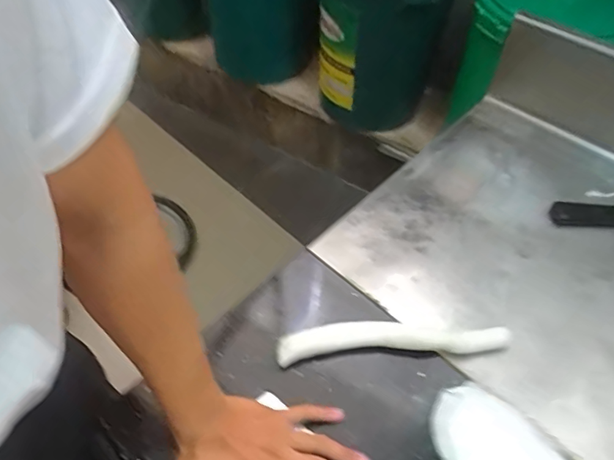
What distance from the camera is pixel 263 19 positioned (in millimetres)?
1624

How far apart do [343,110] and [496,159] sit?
93.6 centimetres

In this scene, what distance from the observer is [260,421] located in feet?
1.515

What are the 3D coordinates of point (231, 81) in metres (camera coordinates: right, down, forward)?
(-0.295, -0.581, 1.884)

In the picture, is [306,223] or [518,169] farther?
[306,223]

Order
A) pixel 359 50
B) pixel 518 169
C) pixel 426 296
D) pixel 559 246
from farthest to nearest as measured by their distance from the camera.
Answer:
pixel 359 50
pixel 518 169
pixel 559 246
pixel 426 296

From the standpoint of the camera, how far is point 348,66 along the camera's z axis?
1.472 metres

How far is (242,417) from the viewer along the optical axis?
461 mm

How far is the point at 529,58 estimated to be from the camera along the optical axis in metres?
0.884

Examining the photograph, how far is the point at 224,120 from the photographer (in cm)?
204.0

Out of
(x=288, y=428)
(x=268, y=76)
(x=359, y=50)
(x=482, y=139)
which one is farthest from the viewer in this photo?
(x=268, y=76)

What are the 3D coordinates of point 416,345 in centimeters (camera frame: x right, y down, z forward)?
(12.2, 12.9, 53.8)

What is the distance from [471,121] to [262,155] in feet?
4.230

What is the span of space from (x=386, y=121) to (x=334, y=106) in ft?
0.628

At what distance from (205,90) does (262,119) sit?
0.275m

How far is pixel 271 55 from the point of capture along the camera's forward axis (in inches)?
67.13

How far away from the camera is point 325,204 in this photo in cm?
201.2

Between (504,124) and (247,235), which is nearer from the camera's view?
(504,124)

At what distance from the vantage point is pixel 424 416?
19.81 inches

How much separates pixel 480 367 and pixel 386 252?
190mm

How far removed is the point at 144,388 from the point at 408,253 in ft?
1.364

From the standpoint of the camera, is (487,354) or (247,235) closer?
(487,354)

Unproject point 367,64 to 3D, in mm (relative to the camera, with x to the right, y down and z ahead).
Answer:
(185, -507, 1479)
